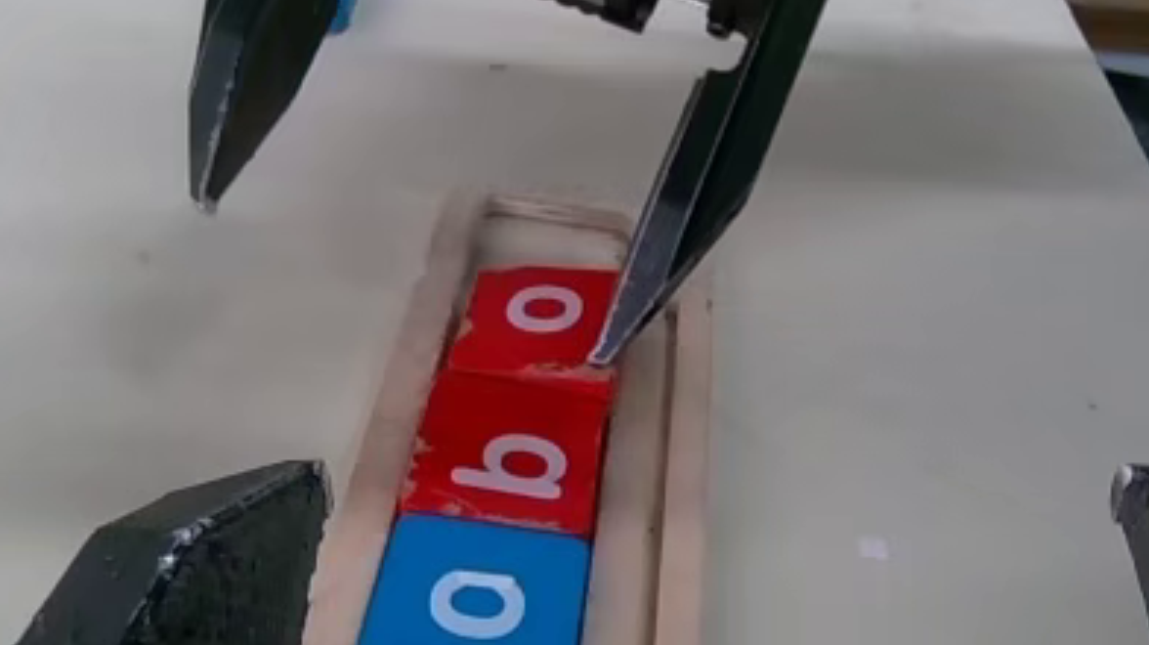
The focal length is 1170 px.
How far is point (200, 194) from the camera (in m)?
0.20
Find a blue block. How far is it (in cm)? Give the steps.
Position in the image: (479, 605)
Endpoints: (374, 592), (577, 622)
Size in the image = sqrt((577 - 374)**2 + (622 - 592)**2) = 205 px
Actual size ~ 3.1 cm
Depth = focal length * actual size / size in the image = 1170 * 3.1 / 205 = 17.7 cm
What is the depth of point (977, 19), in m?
0.37
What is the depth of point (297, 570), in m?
0.10
